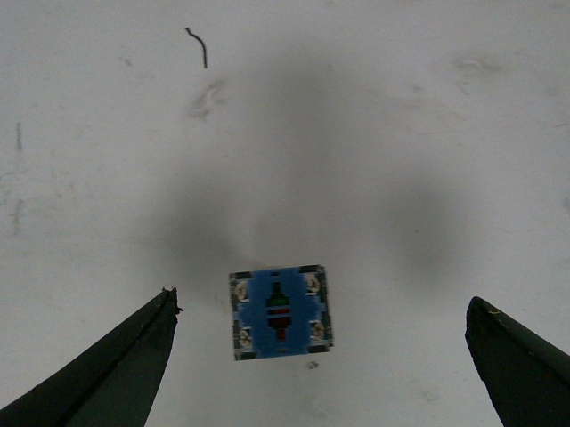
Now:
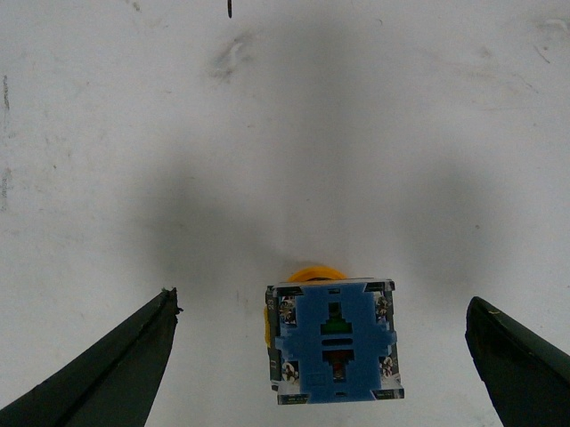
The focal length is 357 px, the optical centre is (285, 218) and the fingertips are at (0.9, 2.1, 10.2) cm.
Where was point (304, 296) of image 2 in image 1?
[253, 278]
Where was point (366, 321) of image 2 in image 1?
[300, 295]
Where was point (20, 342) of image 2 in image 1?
[28, 347]
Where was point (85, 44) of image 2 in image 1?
[85, 94]
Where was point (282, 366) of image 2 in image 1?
[239, 333]
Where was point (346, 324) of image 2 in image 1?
[285, 298]
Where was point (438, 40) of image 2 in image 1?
[377, 79]
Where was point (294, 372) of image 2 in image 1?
[248, 336]
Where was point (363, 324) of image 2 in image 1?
[298, 297]
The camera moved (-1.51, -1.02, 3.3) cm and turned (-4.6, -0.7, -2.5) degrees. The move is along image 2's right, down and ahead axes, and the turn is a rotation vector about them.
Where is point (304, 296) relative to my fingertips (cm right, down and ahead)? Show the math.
Match in image 1: (253, 278)
Lens distortion: small
With the camera's turn undone = (253, 278) rotated by (4.6, 0.7, 2.5) degrees = (256, 247)
Shift in y = 247 - 296 = -49 px
Pixels from centre = 247 - 218 = 29 px
Depth = (focal length * move down - pixels from centre * move ahead) / shift = (357 * (-1.02) - 29 * 3.3) / (-49) = (-364.14 - 95.7) / (-49) = -459.84 / (-49) = 9.4 cm
Right of the camera = (x - centre x) * depth / focal length = (304 - 285) * 9.4 / 357 = 0.5 cm
Down from the camera = (y - centre y) * depth / focal length = (296 - 218) * 9.4 / 357 = 2.1 cm
From the fingertips = (right, down, depth) - fingertips = (0.5, 2.1, 9.4) - (0.9, 2.1, 10.2) = (-0.4, 0.0, -0.8) cm
Is that point where the fingertips would close? yes
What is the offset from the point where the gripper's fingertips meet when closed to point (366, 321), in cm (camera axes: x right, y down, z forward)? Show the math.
Match in image 1: (300, 295)
Lens distortion: small
With the camera's turn undone = (300, 295) rotated by (4.6, 0.7, 2.5) degrees = (301, 266)
Shift in x = 301 - 366 = -65 px
Pixels from centre = 301 - 285 = 16 px
Depth = (focal length * move right - pixels from centre * move ahead) / shift = (357 * (-1.51) - 16 * 3.3) / (-65) = (-539.07 - 52.8) / (-65) = -591.87 / (-65) = 9.1 cm
Right of the camera = (x - centre x) * depth / focal length = (366 - 285) * 9.1 / 357 = 2.1 cm
Down from the camera = (y - centre y) * depth / focal length = (321 - 218) * 9.1 / 357 = 2.6 cm
From the fingertips = (right, down, depth) - fingertips = (2.1, 2.6, 9.1) - (0.9, 2.1, 10.2) = (1.2, 0.5, -1.1) cm
Is that point where the fingertips would close? yes
